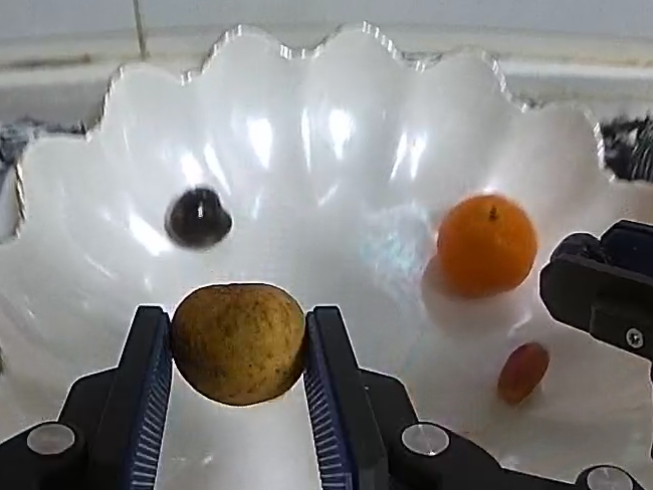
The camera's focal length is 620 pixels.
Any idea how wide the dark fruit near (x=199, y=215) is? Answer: 1.2 inches
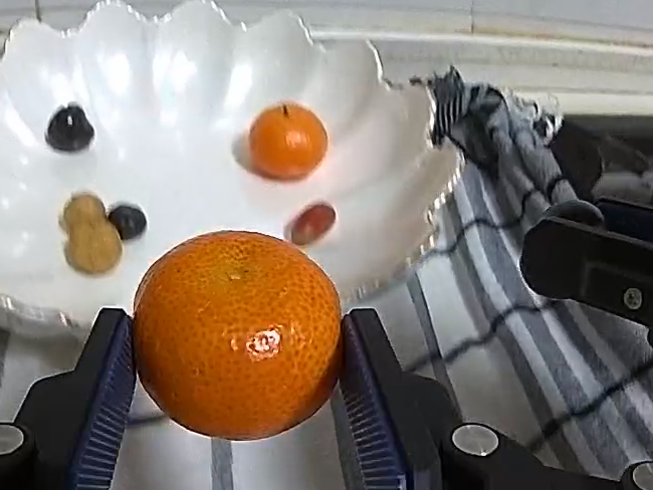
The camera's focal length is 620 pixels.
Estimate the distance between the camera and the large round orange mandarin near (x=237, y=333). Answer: 4.2 inches
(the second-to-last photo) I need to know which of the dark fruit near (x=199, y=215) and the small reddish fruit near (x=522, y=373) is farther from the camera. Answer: the dark fruit
